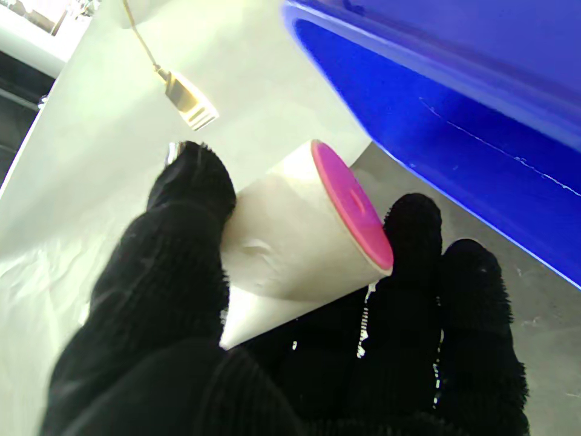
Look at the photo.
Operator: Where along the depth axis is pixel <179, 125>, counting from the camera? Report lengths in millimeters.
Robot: 703 millimeters
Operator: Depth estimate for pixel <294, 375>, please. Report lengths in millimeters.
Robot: 107 millimeters
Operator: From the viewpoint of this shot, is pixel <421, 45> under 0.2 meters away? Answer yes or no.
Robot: yes
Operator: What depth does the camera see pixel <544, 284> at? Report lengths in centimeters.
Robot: 27.0 centimeters
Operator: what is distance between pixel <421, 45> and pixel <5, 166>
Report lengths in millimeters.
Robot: 4792 millimeters
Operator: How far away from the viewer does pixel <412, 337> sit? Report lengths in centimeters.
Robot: 10.7 centimeters
